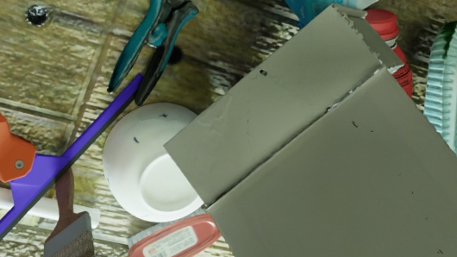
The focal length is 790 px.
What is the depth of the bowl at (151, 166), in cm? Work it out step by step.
Opposite edges: (152, 103), (152, 223)
True span ≈ 10.5 cm
Span in pixels = 223 - 103 = 120 px
Depth = focal length · true span / span in pixels = 790 · 10.5 / 120 = 69.1 cm
